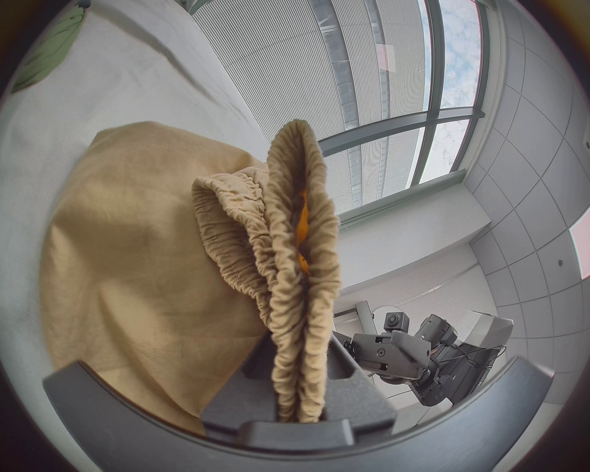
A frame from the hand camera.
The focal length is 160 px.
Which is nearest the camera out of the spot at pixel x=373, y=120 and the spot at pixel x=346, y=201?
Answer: spot at pixel x=373, y=120
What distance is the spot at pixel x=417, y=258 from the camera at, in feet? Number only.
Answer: 5.4
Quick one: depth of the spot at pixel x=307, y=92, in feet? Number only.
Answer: 2.8
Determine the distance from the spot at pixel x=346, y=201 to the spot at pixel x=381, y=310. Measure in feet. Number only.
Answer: 5.7
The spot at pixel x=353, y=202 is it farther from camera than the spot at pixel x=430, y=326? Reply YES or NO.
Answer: YES
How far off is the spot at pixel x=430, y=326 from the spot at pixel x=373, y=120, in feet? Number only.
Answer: 5.2
